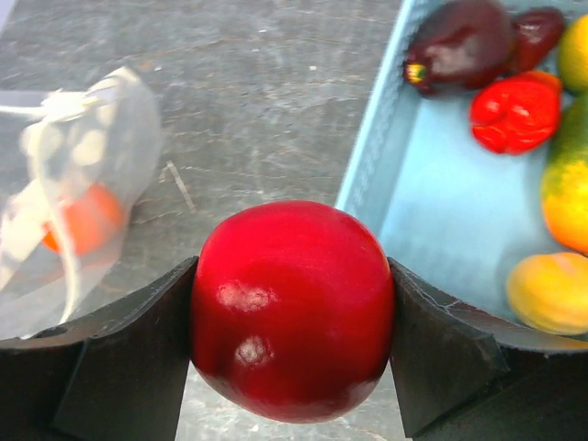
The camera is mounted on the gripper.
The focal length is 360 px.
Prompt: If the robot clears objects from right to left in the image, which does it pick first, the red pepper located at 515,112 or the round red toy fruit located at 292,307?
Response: The red pepper

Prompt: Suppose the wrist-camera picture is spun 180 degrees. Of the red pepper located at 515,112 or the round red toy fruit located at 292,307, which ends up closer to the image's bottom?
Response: The red pepper

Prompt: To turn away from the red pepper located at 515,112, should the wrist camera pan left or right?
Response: Left

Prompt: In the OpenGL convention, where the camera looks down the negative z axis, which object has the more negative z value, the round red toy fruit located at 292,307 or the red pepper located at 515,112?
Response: The red pepper

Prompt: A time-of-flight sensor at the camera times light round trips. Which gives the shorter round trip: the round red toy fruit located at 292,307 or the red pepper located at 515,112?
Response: The round red toy fruit

